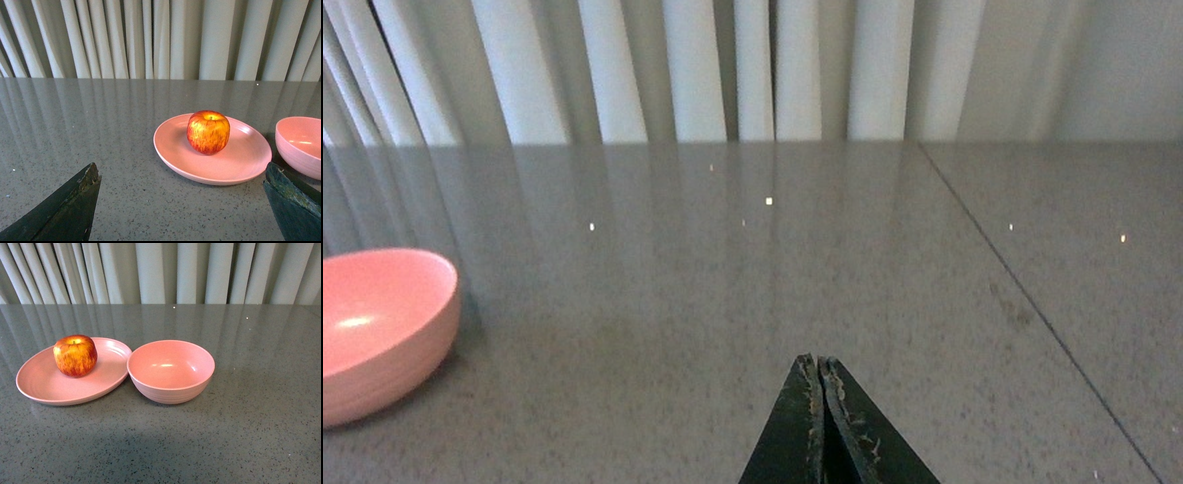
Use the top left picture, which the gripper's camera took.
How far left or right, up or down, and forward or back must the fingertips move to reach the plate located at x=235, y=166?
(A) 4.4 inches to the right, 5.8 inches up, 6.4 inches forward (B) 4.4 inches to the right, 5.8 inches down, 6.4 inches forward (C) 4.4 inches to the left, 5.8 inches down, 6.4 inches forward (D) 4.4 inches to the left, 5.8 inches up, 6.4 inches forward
B
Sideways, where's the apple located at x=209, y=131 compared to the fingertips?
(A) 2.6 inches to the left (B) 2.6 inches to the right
B
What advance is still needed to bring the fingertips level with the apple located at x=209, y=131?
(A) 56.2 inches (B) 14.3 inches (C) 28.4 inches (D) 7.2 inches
D
